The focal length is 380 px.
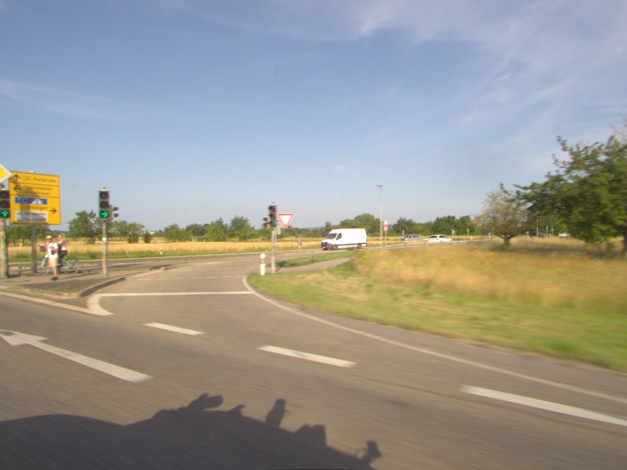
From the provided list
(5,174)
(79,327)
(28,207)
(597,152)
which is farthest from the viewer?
(597,152)

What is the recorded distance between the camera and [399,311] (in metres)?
9.25

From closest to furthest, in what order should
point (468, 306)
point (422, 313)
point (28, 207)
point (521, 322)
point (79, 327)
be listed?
point (79, 327)
point (521, 322)
point (422, 313)
point (468, 306)
point (28, 207)

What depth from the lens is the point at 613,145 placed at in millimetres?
21979

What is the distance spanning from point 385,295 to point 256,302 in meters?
4.51

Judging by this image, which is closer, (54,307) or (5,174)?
(54,307)

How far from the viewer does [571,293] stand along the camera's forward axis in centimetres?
1016

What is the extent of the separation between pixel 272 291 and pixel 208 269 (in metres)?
11.5

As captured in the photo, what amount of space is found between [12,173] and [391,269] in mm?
16065

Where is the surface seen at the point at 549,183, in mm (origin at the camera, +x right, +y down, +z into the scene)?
(13390, -2778, 21900)

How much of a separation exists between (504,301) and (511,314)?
6.34ft

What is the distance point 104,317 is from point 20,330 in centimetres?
153

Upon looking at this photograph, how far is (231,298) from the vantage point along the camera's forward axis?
11.3 m

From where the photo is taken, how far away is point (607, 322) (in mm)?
8337

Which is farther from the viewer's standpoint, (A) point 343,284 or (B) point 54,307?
(A) point 343,284

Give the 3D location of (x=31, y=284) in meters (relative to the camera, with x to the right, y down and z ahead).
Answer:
(-10.47, 1.77, 14.23)

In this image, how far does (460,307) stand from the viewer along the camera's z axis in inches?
417

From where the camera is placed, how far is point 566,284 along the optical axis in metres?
12.1

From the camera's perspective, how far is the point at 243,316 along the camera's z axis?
335 inches

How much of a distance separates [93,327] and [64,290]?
5.23 meters

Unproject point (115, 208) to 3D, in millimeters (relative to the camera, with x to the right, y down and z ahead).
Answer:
(-8406, -1073, 16312)

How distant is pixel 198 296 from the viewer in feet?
38.2

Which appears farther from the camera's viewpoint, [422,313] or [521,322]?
[422,313]
